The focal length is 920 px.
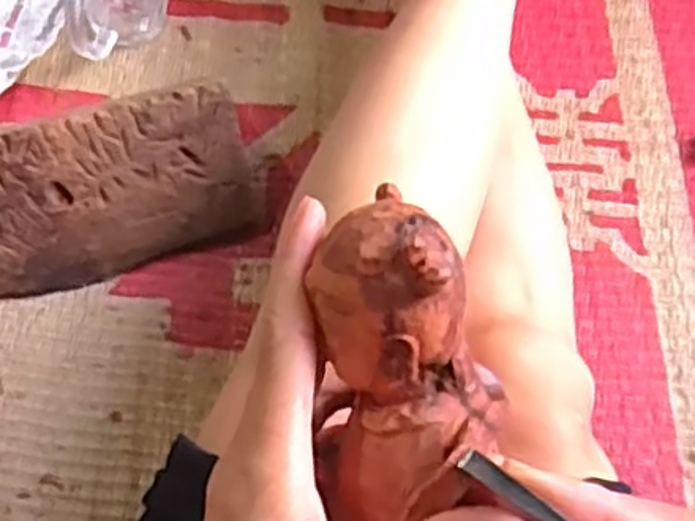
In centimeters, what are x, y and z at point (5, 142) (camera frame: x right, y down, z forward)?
(-21.5, -7.4, 55.8)

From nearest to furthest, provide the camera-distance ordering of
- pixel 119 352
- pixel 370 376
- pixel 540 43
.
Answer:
pixel 370 376 → pixel 119 352 → pixel 540 43

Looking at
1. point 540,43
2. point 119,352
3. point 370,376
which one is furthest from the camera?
point 540,43

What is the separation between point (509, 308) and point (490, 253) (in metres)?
0.034

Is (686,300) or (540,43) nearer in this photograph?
(686,300)

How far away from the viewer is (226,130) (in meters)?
0.589

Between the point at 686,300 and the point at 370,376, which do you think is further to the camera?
the point at 686,300

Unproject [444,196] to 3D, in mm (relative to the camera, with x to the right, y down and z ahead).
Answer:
(49, -33, 487)

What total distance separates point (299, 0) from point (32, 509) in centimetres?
42.0

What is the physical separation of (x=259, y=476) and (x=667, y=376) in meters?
0.402

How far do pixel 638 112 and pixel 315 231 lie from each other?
1.538ft

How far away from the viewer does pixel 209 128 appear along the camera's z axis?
586mm

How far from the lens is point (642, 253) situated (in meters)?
0.623

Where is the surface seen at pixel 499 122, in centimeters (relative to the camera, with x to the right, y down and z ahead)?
(8.6, -7.9, 54.0)

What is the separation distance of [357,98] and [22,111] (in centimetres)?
28.9

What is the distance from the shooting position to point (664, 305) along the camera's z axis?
0.604m

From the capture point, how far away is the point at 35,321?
22.75 inches

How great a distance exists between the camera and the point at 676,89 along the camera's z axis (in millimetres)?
687

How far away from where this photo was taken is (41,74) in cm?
66.6

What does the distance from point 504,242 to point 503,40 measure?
134mm

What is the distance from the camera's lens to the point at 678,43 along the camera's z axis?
0.707 meters

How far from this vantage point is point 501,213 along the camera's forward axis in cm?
52.7
